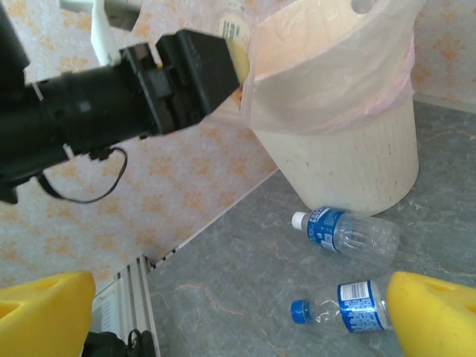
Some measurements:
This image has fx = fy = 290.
[request] Does the end effector have to travel left to line up with the bottle at (366, 238)? Answer in JSON.
[reply] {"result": false}
[request] Does the end effector have to travel left to line up with the lined cream bin at (359, 169)? Answer in JSON.
[reply] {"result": false}
[request] Does the end effector have to travel left to line up with the blue cap at (300, 308)? Answer in JSON.
[reply] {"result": false}
